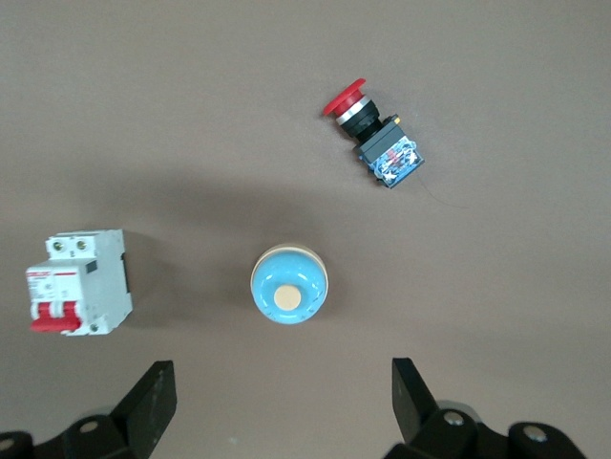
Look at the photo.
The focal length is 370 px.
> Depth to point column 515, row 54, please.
Maybe 0.281 m.
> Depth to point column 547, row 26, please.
Maybe 0.278 m.
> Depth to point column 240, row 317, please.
Maybe 0.321 m.
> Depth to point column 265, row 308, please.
Maybe 0.285 m.
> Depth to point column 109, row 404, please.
Maybe 0.336 m.
